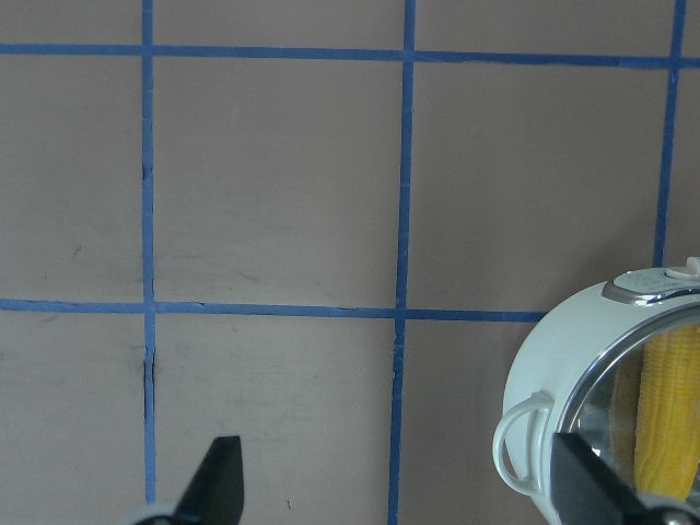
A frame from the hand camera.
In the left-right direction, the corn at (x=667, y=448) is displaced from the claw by 24 centimeters to the right.
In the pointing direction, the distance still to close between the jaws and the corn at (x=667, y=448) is 23 centimeters.
